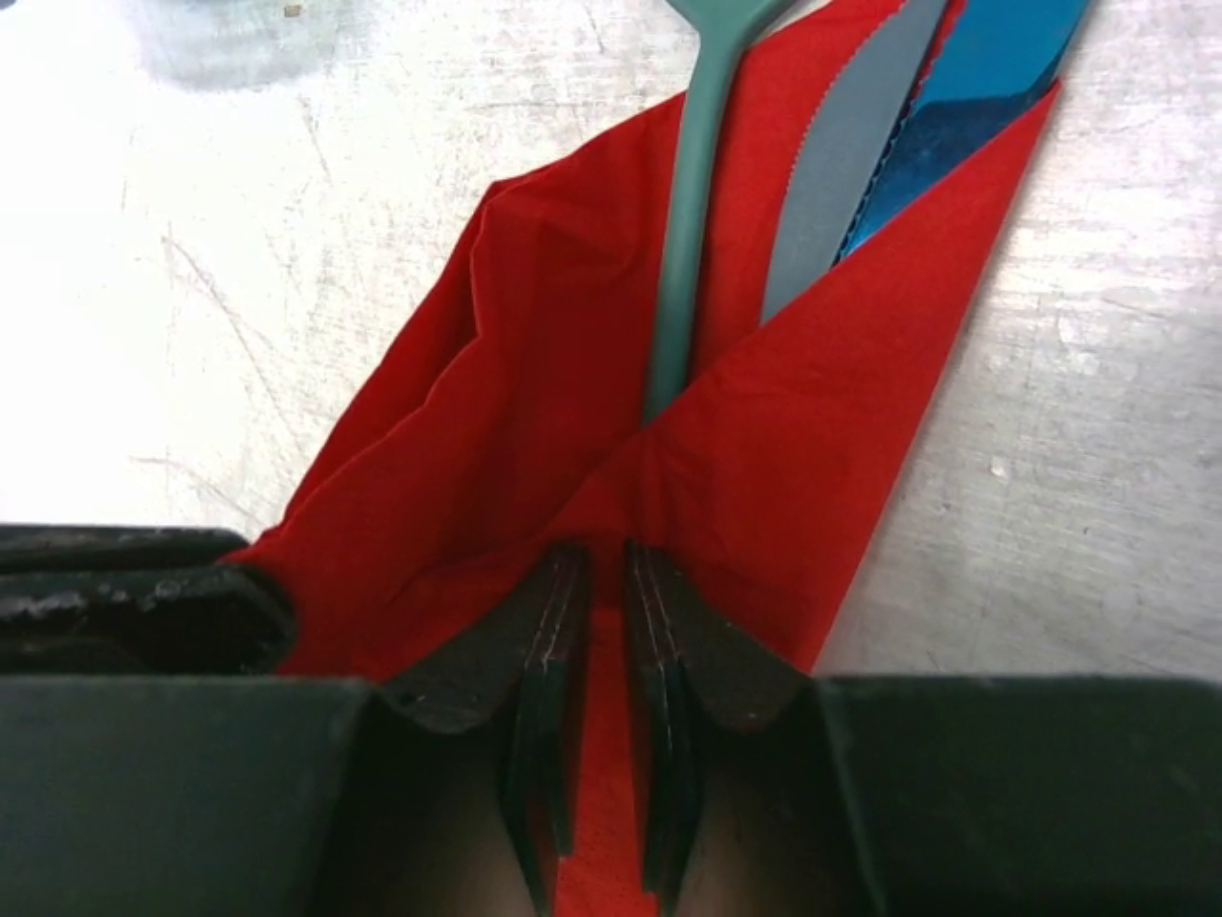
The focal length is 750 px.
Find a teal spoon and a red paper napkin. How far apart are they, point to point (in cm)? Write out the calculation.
Teal spoon: pixel (728, 27), depth: about 13.3 cm
Red paper napkin: pixel (527, 419), depth: about 13.7 cm
Gap across the image: about 7.9 cm
Depth gap = 13.7 - 13.3 = 0.4 cm
Total distance = sqrt(gap across the image^2 + depth gap^2) = sqrt(7.9^2 + 0.4^2) = 7.9 cm
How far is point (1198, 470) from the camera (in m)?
0.099
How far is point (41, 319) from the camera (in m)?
0.427
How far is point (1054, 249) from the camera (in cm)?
10.8
